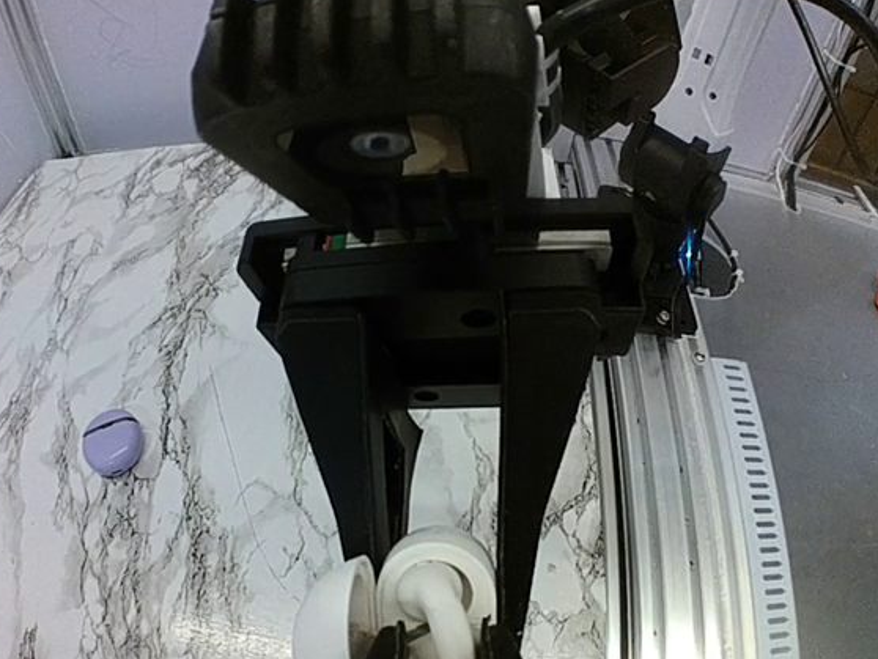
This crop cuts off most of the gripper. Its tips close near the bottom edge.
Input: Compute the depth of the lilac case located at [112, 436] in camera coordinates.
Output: ~13.0 in
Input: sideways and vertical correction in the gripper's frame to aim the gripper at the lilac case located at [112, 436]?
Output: left 9.3 in, down 3.6 in
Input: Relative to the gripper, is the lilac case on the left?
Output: yes
